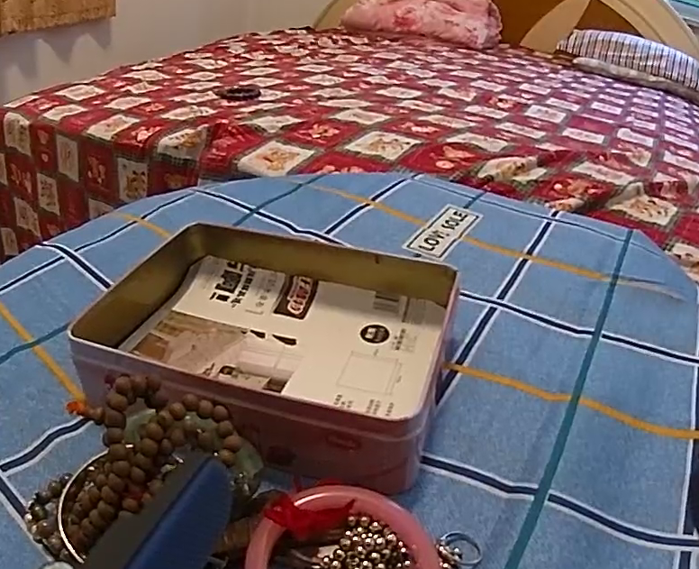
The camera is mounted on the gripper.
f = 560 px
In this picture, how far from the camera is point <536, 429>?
28.5 centimeters
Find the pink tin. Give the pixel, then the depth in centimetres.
<257, 399>, 25.0 centimeters
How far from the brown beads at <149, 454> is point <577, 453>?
21.3 centimeters
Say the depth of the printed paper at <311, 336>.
36.4 centimeters
